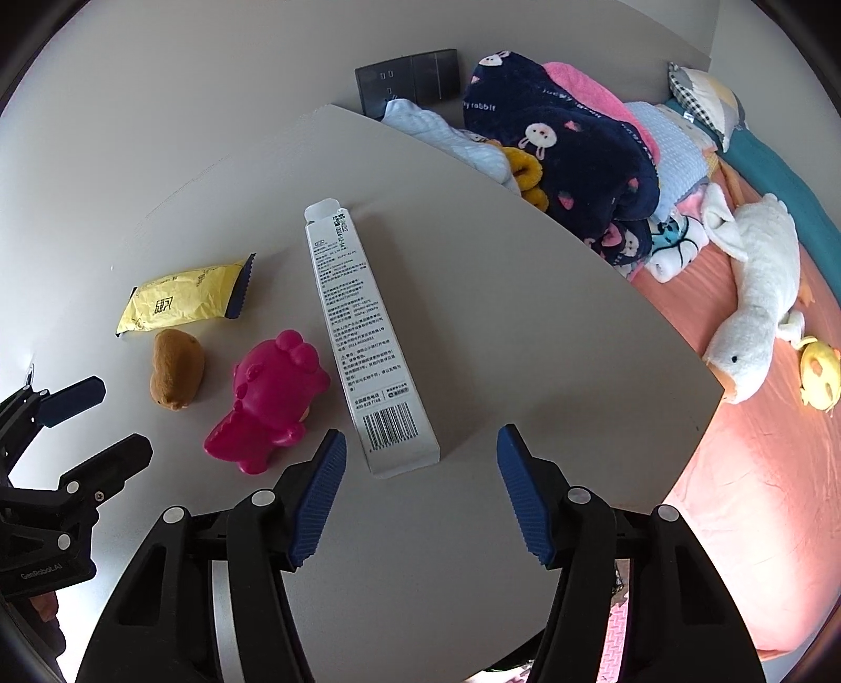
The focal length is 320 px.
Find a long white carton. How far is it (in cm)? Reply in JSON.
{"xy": [362, 337], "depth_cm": 13.3}
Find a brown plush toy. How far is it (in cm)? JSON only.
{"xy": [175, 368], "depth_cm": 13.5}
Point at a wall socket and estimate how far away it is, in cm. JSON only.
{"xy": [404, 79], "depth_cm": 32.8}
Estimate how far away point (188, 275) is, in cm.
17.1
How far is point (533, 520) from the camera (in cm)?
7.1
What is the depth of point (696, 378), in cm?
13.7
